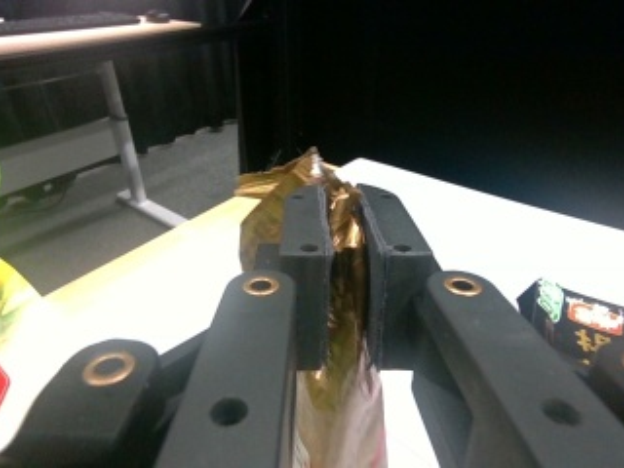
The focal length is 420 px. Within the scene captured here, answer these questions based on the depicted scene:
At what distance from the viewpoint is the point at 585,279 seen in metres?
0.37

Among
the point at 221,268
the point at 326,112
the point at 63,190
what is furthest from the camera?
the point at 63,190

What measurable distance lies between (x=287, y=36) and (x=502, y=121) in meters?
0.65

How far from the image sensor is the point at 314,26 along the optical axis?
123.9 cm

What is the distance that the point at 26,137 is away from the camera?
1.73 meters

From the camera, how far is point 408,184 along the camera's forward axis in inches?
21.05

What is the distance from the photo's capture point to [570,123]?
894 mm

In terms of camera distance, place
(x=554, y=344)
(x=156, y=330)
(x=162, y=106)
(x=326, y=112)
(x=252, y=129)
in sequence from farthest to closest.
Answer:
(x=162, y=106), (x=252, y=129), (x=326, y=112), (x=156, y=330), (x=554, y=344)

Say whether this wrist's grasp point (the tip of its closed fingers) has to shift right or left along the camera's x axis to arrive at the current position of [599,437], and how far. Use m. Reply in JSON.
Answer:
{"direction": "right", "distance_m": 0.027}

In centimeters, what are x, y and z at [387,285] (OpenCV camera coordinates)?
(1.5, 1.0, 8.4)

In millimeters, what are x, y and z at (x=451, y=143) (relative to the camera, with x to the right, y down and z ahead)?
(361, -235, 1095)

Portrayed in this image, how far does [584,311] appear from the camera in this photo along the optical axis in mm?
300

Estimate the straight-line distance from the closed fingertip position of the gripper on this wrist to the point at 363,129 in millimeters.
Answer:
1215

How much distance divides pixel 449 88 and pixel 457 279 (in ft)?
3.55

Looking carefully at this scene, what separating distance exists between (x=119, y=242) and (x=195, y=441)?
1.71 m

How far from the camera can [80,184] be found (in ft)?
6.64

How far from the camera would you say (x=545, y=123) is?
926 millimetres

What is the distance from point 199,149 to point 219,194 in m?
0.59

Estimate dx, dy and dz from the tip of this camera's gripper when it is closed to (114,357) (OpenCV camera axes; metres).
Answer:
(-0.033, 0.022, -0.047)

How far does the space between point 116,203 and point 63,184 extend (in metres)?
0.33

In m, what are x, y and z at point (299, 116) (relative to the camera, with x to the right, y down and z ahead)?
(-0.041, -0.385, 1.382)

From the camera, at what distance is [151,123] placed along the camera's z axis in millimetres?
2231

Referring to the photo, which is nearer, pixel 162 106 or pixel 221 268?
pixel 221 268

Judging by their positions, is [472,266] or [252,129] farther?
[252,129]

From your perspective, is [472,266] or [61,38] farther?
[61,38]

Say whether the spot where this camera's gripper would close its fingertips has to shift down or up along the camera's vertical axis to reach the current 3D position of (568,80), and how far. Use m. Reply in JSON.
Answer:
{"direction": "up", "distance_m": 0.311}

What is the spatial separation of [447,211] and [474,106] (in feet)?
2.15
